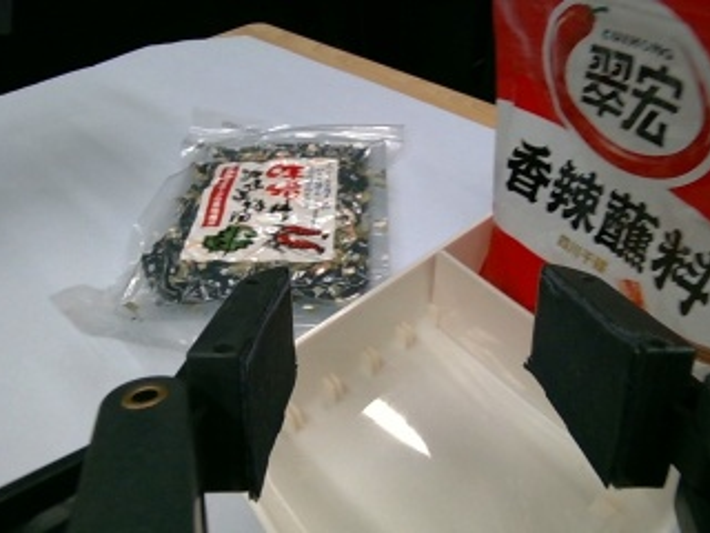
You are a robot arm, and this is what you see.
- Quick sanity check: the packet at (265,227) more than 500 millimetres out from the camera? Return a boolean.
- False
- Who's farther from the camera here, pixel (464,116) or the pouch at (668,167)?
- In terms of distance to the camera, between pixel (464,116) and the pouch at (668,167) the larger belongs to pixel (464,116).
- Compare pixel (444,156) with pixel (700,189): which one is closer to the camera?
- Pixel (444,156) and pixel (700,189) differ in depth, and the closer of them is pixel (700,189).
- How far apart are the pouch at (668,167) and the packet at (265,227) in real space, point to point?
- The 3D distance between the pouch at (668,167) and the packet at (265,227) comes to 244 millimetres.
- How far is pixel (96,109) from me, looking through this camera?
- Pixel (96,109) lies at roughly 510 millimetres from the camera.
